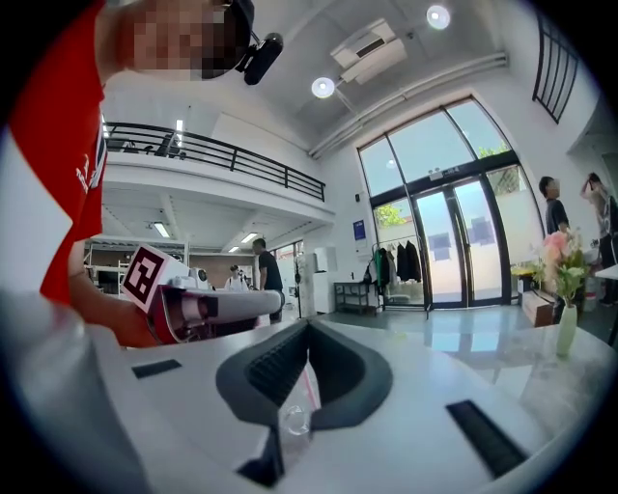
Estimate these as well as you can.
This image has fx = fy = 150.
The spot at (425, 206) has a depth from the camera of 2.52 m.
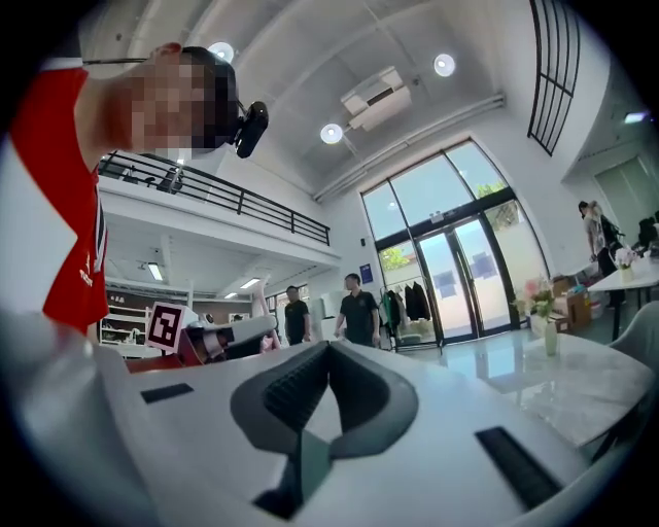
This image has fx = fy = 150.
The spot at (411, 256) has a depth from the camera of 3.31 m.
